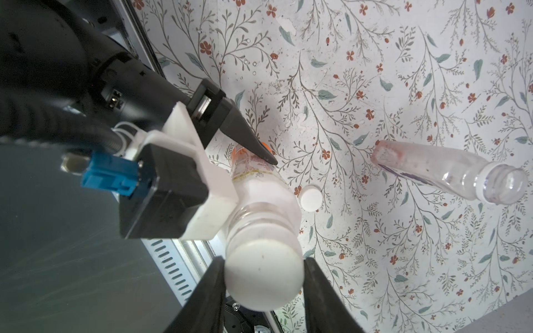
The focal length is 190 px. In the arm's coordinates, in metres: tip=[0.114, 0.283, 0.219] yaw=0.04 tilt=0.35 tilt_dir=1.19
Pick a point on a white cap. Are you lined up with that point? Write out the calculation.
White cap: pixel (264, 276)
Spot straight below the gripper: (265, 269)
Offset right in the image ≈ -0.002 m
Offset up in the image ≈ 0.004 m
Image right, in the arm's axes = (cos(yaw), sin(yaw)) = (cos(0.04), sin(0.04)) = (0.999, 0.040)
Image up, in the arm's axes = (-sin(yaw), cos(yaw)) = (-0.040, 0.999)
Move = offset right · image right + offset up · image up = -0.002 · (0.999, 0.040) + 0.004 · (-0.040, 0.999) = (-0.002, 0.004) m
Goal = tip + move = (0.114, 0.283) + (-0.002, 0.004) = (0.112, 0.287) m
Distance to move = √((-0.002)² + 0.004²) = 0.004 m
Lined up (within 0.02 m)? 0.004 < 0.02, so yes
